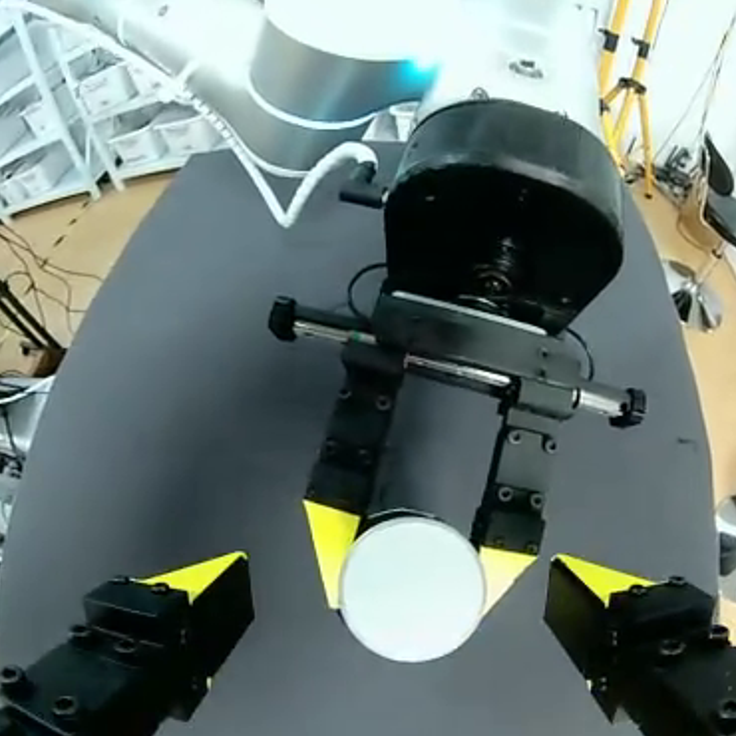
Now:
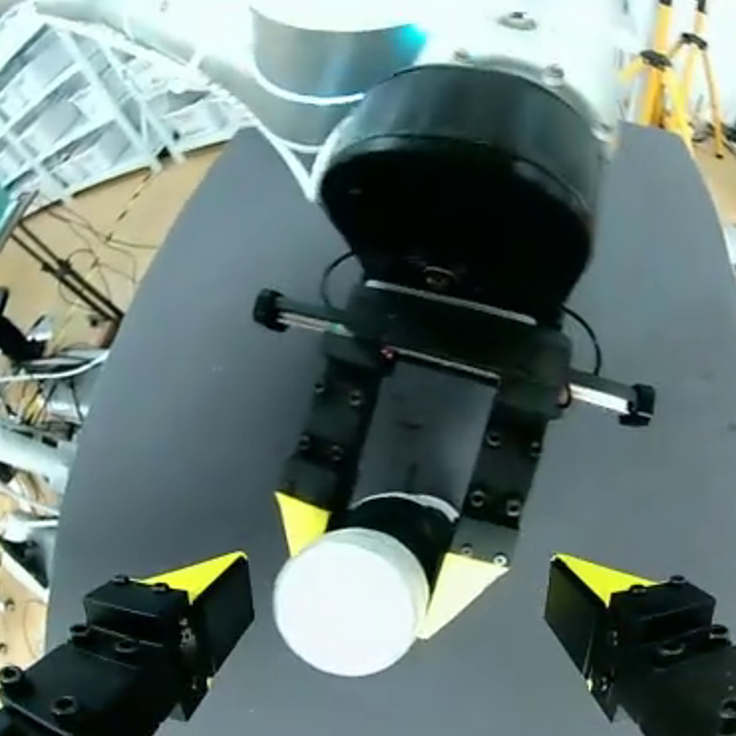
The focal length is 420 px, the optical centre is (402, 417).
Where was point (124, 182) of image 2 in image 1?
[62, 206]
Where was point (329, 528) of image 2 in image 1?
[366, 525]
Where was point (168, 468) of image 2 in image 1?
[125, 495]
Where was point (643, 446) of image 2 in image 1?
[609, 458]
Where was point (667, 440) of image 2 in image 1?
[624, 455]
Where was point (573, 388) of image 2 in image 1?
[579, 391]
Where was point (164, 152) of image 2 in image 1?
[104, 178]
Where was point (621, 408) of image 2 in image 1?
[615, 410]
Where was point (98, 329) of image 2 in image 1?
[30, 357]
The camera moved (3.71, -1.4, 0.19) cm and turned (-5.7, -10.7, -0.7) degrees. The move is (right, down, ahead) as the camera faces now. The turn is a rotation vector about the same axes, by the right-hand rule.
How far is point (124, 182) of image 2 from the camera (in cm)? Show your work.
Same point in image 1: (62, 206)
Lens distortion: too large to triangulate
Estimated depth ≈ 195.7 cm
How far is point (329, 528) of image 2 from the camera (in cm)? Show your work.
Same point in image 1: (366, 525)
Lens distortion: small
With the camera's turn undone = (366, 525) rotated by (5.7, 10.7, 0.7) degrees = (444, 481)
Shift in x = 444 − 329 = 115 px
Pixels from centre = 444 − 402 = 42 px
Depth = (focal length × move right − pixels from centre × move ahead) ÷ shift = (420 × 3.71 − 42 × 0.19) ÷ 115 = (1558.2 − 7.98) ÷ 115 = 1550.22 ÷ 115 = 13.5 cm
